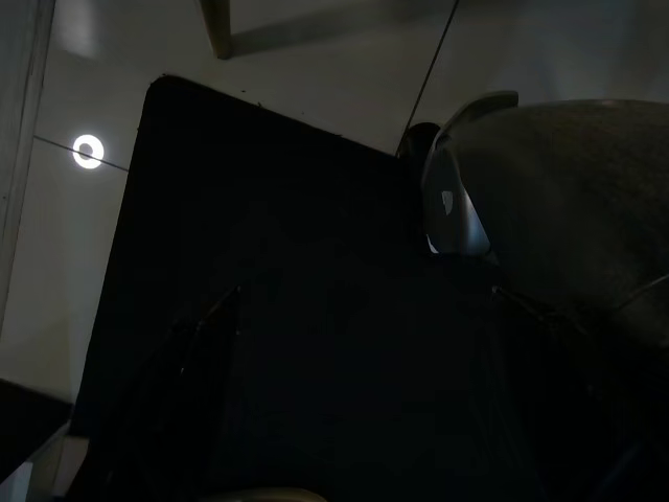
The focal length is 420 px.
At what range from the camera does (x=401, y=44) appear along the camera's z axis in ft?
1.795

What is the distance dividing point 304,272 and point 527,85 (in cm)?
39.3

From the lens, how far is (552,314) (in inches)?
3.45

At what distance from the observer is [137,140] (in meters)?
0.570

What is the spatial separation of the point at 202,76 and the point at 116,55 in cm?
11.8

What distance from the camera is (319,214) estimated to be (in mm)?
580

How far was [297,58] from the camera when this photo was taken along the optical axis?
1.803ft

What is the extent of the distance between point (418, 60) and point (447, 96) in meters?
0.062

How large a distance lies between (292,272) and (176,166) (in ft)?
0.705

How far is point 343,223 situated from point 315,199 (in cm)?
5.1

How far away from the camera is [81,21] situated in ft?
1.785

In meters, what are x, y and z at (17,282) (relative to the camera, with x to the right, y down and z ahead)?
(-0.485, 0.042, 0.633)

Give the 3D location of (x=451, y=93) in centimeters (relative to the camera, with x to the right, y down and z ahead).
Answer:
(15.5, -21.6, 55.9)

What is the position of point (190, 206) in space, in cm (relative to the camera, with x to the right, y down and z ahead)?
(-20.1, -6.7, 58.2)

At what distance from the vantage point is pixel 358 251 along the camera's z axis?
1.928 feet

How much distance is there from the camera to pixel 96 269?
620 mm

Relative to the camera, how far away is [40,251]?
61.9 centimetres

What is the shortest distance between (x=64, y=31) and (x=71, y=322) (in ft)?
1.356
